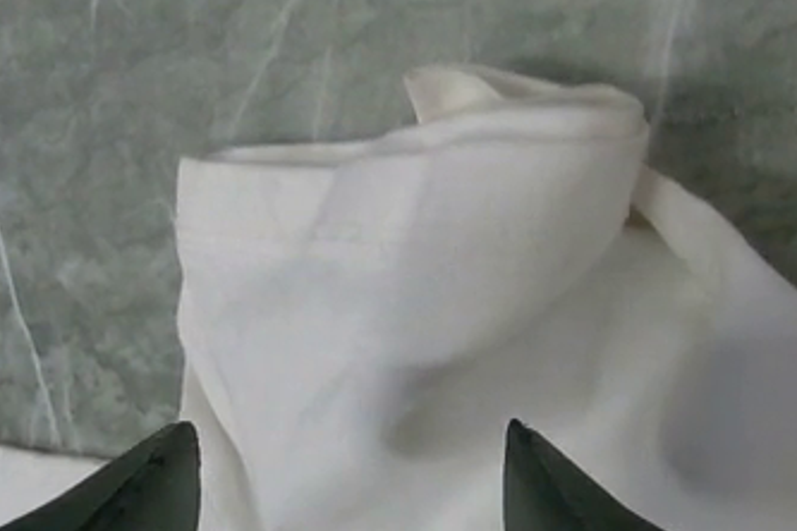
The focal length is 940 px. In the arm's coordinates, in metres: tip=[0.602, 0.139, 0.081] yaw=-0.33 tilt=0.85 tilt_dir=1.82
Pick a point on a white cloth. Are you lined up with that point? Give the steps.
White cloth: pixel (465, 273)
Going straight down, the gripper lands at: (414, 415)
Gap right in the image ≈ 0.008 m
Gap up in the image ≈ 0.025 m
Image right, in the arm's axes = (cos(yaw), sin(yaw)) = (cos(-0.33), sin(-0.33)) = (0.946, -0.324)
Image up, in the arm's axes = (-sin(yaw), cos(yaw)) = (0.324, 0.946)
Move = gap right * image right + gap up * image up = 0.008 * (0.946, -0.324) + 0.025 * (0.324, 0.946) = (0.016, 0.021) m
Target = tip + move = (0.602, 0.139) + (0.016, 0.021) = (0.618, 0.160) m
Length of the move = sqrt(0.016^2 + 0.021^2) = 0.026 m
Lined up (within 0.02 m)? 0.026 >= 0.02, so no
